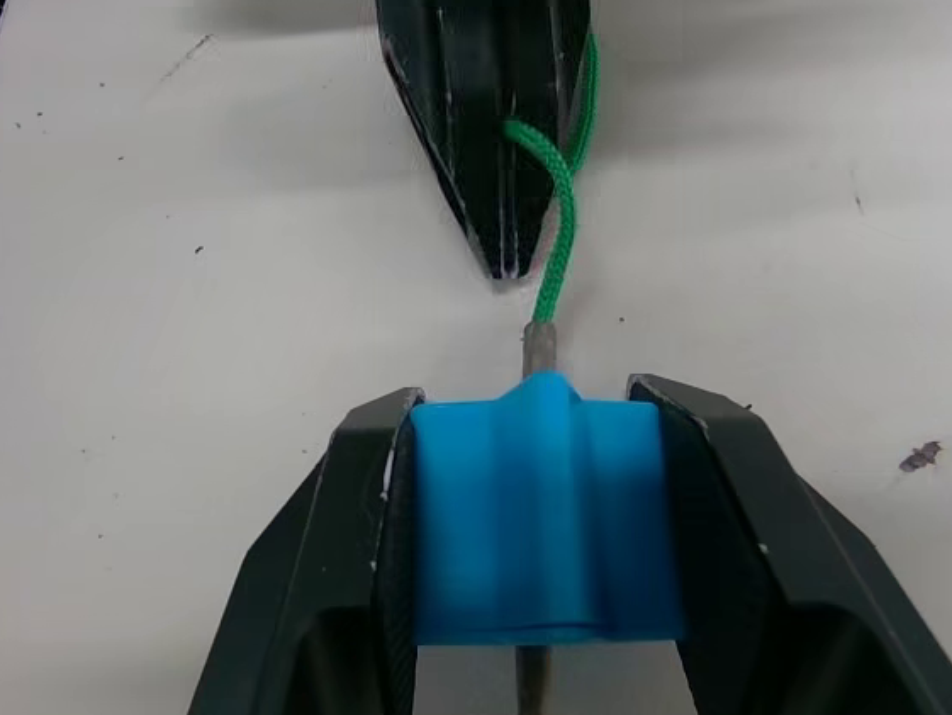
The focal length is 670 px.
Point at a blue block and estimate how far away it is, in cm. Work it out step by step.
Location: (542, 503)
Edge pixels: (541, 374), (550, 642)
Size in the image = √((550 - 541)² + (642 - 374)²) = 268 px
Physical size ≈ 3.0 cm
Depth = focal length × physical size / size in the image = 670 × 3.0 / 268 = 7.5 cm
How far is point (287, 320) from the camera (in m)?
0.110
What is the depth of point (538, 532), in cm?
7.3
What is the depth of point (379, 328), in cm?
10.9
